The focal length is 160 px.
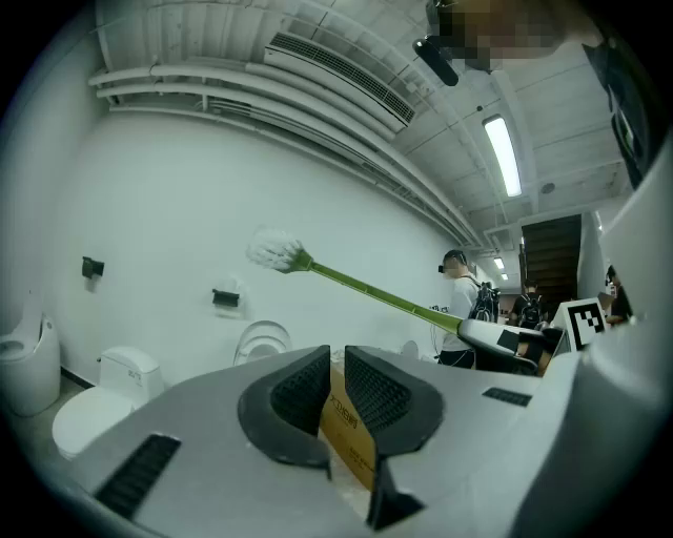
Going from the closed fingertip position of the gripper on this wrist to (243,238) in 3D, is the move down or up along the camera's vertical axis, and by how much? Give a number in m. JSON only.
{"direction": "up", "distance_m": 0.264}

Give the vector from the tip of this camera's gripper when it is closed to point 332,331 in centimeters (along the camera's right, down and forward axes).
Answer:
(-4.1, 50.6, 120.1)

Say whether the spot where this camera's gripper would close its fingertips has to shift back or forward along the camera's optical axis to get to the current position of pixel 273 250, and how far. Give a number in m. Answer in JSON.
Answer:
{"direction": "forward", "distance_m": 0.064}

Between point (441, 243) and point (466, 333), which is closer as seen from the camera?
point (466, 333)

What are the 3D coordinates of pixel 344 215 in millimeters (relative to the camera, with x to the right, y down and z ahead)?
(75, -496, 1499)

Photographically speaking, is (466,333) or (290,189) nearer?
(466,333)

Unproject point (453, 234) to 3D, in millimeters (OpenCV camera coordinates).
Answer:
(2229, -611, 2601)

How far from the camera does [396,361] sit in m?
0.079

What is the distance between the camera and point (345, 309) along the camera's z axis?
1.390m

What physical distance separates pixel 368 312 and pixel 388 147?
157.3 centimetres

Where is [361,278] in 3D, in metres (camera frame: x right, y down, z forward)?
(0.237, 0.118, 1.518)

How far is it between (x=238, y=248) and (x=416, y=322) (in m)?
2.090

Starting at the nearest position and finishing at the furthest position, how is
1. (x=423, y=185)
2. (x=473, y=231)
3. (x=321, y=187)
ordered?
1. (x=321, y=187)
2. (x=423, y=185)
3. (x=473, y=231)

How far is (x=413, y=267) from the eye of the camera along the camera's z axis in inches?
77.54

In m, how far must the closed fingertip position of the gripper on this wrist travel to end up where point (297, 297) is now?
1.153

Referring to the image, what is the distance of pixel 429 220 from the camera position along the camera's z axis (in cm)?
237.0

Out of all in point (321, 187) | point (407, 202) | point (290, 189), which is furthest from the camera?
point (407, 202)

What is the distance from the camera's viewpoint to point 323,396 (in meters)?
0.088

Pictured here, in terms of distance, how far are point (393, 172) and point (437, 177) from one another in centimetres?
83.2

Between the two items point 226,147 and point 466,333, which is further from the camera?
point 226,147

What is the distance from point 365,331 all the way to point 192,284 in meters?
1.478

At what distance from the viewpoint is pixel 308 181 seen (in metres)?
1.347

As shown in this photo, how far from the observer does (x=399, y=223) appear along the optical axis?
6.285 ft

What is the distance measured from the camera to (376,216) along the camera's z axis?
1.725m

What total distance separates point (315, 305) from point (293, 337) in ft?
1.025

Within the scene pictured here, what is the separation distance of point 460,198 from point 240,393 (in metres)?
3.041

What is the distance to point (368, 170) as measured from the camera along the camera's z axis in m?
1.653
